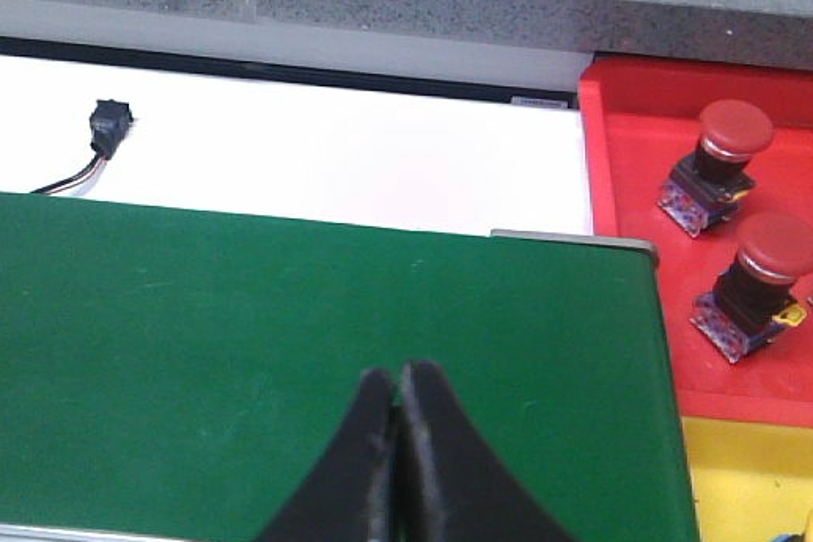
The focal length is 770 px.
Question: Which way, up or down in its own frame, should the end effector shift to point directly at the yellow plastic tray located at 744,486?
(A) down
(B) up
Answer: A

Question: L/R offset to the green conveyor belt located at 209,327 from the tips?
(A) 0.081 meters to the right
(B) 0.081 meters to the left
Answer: B

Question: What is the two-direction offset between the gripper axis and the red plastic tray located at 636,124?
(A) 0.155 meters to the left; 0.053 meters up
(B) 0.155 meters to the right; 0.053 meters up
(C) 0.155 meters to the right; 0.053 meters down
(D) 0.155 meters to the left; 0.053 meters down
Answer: C

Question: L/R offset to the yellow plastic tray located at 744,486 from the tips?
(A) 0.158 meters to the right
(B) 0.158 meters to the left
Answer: A

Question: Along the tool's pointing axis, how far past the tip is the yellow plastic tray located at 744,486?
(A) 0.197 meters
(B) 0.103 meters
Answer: A

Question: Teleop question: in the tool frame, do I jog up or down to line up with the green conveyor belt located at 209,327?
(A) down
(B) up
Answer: A

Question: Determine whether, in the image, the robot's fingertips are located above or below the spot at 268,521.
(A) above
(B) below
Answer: A

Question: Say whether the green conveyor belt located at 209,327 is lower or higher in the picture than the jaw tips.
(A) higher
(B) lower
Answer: A

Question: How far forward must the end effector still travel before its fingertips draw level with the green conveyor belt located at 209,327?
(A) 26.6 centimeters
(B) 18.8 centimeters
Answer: B

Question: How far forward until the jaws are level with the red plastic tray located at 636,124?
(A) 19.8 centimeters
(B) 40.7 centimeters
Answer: B

